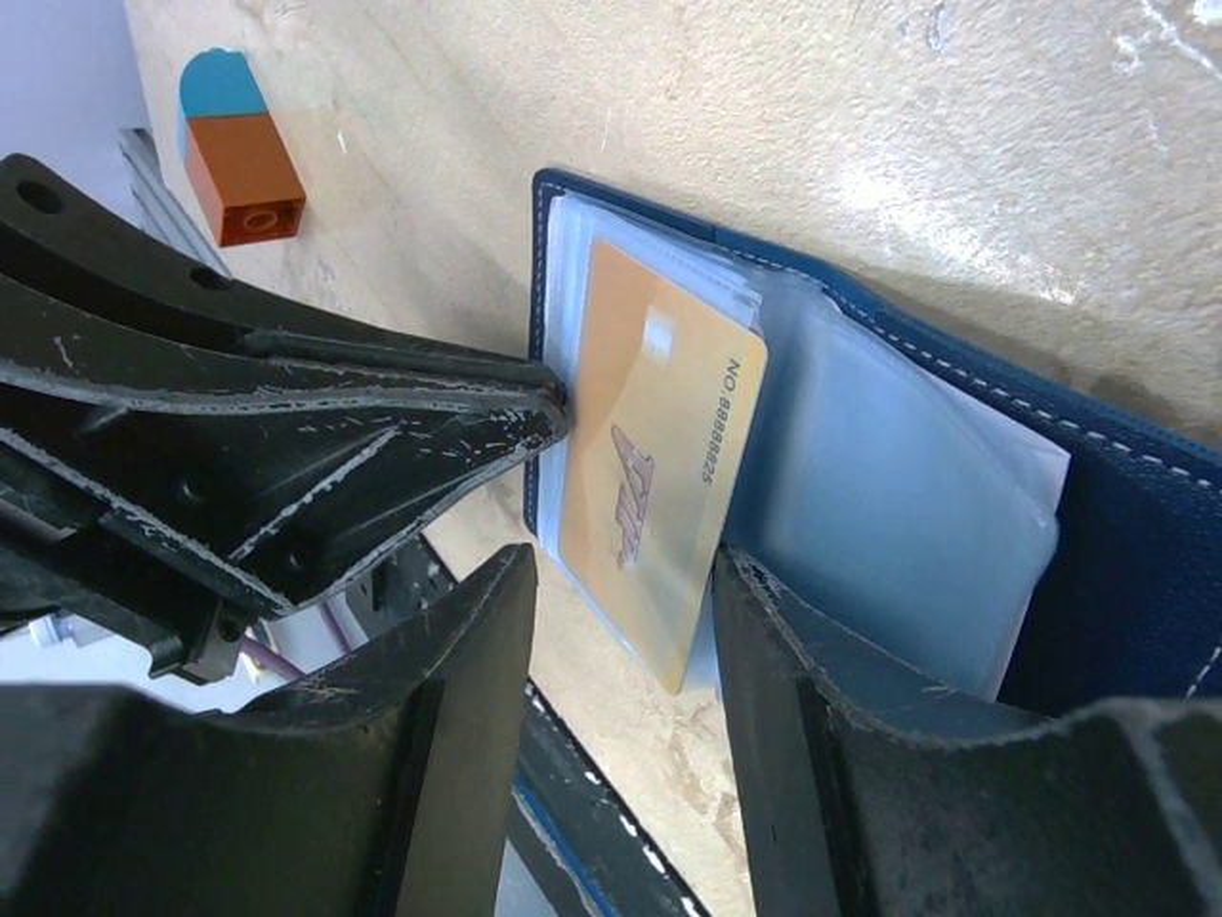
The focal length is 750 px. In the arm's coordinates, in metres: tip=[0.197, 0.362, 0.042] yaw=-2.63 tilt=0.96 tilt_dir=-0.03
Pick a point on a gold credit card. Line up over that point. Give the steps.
Gold credit card: at (669, 371)
Going straight down, the gripper lands at: (654, 545)
Offset right in the image ~ 0.001 m
Offset up in the image ~ 0.036 m
Image right, in the arm's axes = (cos(yaw), sin(yaw)) = (cos(-2.63), sin(-2.63)) = (-0.872, -0.490)
Image up, in the arm's axes = (-sin(yaw), cos(yaw)) = (0.490, -0.872)
Move = offset right * image right + offset up * image up = 0.001 * (-0.872, -0.490) + 0.036 * (0.490, -0.872) = (0.017, -0.032) m
New position = tip + move = (0.197, 0.362) + (0.017, -0.032) = (0.214, 0.330) m
Length of the move = sqrt(0.017**2 + (-0.032)**2) = 0.036 m
Lined up before the move (within 0.02 m)? 0.036 >= 0.02, so no
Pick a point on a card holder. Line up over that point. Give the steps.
Card holder: at (1127, 602)
Going straight down, the gripper lands at: (654, 545)
Offset right in the image ~ 0.078 m
Offset up in the image ~ 0.022 m (measured parallel to the ground, though from here the point appears below the landing spot)
Image right, in the arm's axes = (cos(yaw), sin(yaw)) = (cos(-2.63), sin(-2.63)) = (-0.872, -0.490)
Image up, in the arm's axes = (-sin(yaw), cos(yaw)) = (0.490, -0.872)
Move = offset right * image right + offset up * image up = 0.078 * (-0.872, -0.490) + 0.022 * (0.490, -0.872) = (-0.057, -0.057) m
New position = tip + move = (0.197, 0.362) + (-0.057, -0.057) = (0.140, 0.305) m
Length of the move = sqrt((-0.057)**2 + (-0.057)**2) = 0.081 m
Lined up before the move (within 0.02 m)? 0.081 >= 0.02, so no
